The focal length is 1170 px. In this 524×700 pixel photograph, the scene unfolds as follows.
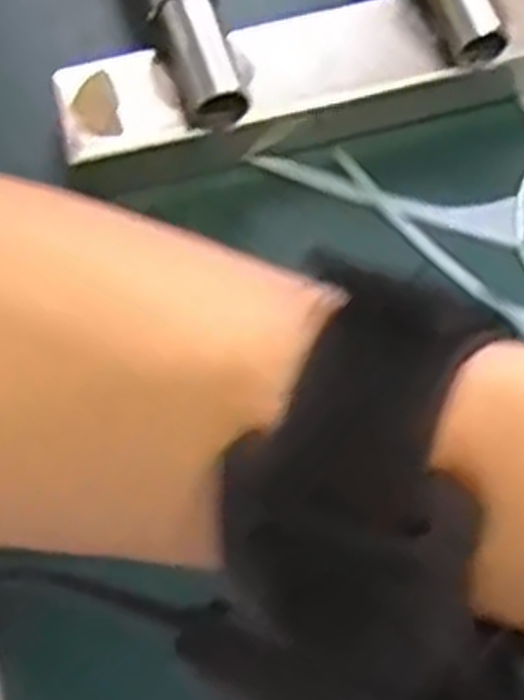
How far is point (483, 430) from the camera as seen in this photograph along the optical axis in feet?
0.481

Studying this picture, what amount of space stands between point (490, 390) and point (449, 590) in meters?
0.026

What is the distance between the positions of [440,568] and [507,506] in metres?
0.012

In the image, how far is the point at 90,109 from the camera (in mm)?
378

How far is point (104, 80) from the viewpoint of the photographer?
0.382 metres

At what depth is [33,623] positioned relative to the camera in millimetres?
338

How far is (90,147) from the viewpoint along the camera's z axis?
1.218 feet

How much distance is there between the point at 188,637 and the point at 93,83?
0.222 metres

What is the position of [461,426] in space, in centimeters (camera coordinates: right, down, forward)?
(2.5, 0.9, 14.7)

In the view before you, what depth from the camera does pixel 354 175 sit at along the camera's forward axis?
0.397m

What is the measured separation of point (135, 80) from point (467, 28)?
0.366 ft

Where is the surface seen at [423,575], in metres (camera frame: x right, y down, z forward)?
(0.020, 0.028, 0.151)

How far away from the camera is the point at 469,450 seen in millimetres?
147

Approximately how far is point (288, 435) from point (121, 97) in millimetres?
247

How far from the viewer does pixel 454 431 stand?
0.148 metres

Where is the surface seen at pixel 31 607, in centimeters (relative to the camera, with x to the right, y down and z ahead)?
(-6.5, 7.3, 33.8)

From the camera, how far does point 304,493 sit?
0.508 ft

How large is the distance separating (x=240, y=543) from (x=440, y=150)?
0.884 ft
